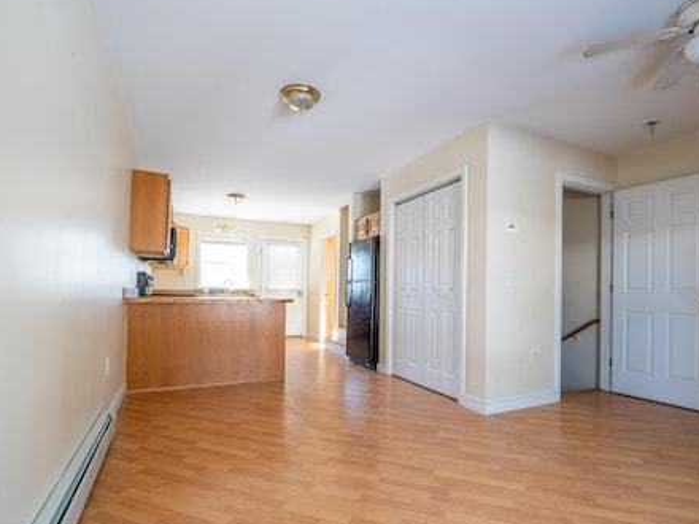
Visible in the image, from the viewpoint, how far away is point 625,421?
286 centimetres

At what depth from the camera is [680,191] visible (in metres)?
3.47

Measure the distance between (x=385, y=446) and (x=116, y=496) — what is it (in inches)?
57.8

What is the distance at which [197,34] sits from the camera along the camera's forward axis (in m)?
2.26

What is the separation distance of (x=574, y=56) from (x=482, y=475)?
8.43 feet

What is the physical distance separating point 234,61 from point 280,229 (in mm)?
5549

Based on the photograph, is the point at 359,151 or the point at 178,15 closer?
the point at 178,15

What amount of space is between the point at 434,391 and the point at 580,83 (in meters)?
2.86

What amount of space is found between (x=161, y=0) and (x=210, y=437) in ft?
8.36

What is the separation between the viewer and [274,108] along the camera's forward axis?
122 inches

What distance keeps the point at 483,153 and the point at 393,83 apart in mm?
1075

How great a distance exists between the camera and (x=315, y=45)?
91.3 inches

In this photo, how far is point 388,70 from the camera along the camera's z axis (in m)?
2.55

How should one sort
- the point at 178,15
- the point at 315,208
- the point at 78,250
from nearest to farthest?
the point at 78,250
the point at 178,15
the point at 315,208

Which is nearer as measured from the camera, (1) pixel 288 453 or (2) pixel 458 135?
(1) pixel 288 453

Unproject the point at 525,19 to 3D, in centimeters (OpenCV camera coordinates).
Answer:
(95, -129, 209)

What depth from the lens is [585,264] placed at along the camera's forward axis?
4.32 meters

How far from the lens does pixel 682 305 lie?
337 centimetres

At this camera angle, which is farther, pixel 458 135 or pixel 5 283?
pixel 458 135

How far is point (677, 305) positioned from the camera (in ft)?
11.2

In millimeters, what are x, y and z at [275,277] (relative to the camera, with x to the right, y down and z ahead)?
(-1570, 369, 7856)

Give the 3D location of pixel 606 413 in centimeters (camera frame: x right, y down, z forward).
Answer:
(221, 132, 305)

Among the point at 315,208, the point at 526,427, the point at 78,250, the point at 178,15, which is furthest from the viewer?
the point at 315,208
